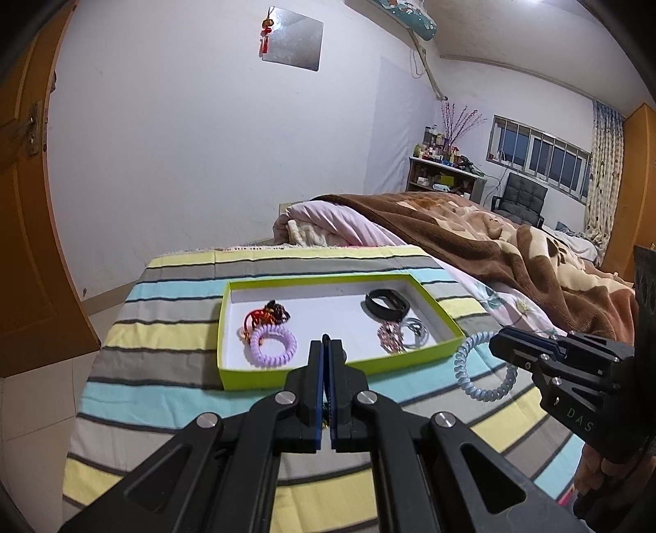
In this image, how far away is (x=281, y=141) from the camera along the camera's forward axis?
1268mm

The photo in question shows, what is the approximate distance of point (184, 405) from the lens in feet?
0.64

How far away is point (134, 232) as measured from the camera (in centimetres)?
95.0

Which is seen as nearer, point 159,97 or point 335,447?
point 335,447

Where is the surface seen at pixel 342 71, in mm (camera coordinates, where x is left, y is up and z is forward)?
(-126, 1403, 1242)

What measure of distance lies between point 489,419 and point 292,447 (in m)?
0.26

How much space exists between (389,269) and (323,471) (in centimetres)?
36.5

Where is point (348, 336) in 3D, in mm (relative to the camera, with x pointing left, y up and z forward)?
(-30, -67, 305)

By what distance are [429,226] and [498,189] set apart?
6.709ft

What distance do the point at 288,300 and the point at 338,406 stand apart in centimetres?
28.3

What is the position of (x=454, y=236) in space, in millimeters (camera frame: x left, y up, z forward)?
(-414, 145, 714)

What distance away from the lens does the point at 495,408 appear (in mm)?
215

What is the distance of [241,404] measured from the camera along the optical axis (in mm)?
210

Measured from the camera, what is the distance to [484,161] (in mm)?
2003

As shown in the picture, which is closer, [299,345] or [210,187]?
[299,345]

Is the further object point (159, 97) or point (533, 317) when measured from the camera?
point (159, 97)

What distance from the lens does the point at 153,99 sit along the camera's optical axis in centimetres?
69.8

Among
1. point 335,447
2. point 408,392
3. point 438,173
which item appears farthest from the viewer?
point 438,173

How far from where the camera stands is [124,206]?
85.8 centimetres

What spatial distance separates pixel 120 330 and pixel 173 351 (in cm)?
9.9

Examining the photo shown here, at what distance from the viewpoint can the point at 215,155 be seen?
1.06 metres

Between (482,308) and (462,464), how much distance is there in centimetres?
41.3

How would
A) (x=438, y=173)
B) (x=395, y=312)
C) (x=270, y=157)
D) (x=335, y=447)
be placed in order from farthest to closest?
1. (x=438, y=173)
2. (x=270, y=157)
3. (x=395, y=312)
4. (x=335, y=447)
